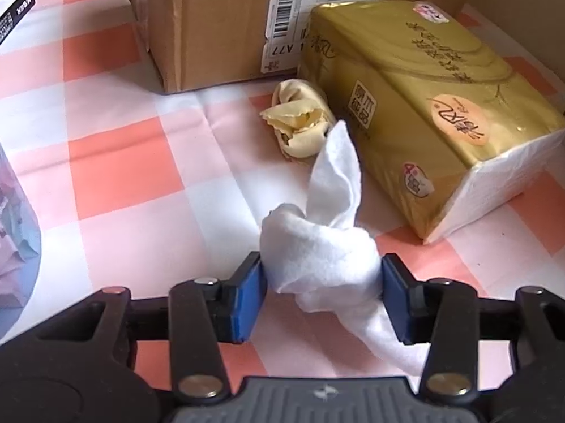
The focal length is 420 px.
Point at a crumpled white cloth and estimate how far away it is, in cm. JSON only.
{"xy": [324, 235], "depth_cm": 12.6}
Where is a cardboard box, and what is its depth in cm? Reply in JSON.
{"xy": [217, 37], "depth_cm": 22.2}
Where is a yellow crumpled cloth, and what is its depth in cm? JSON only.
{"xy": [299, 124], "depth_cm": 19.9}
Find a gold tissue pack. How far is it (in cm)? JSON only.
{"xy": [432, 105], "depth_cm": 18.1}
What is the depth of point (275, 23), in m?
0.23
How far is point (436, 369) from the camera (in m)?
0.07
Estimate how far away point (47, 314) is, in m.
0.14
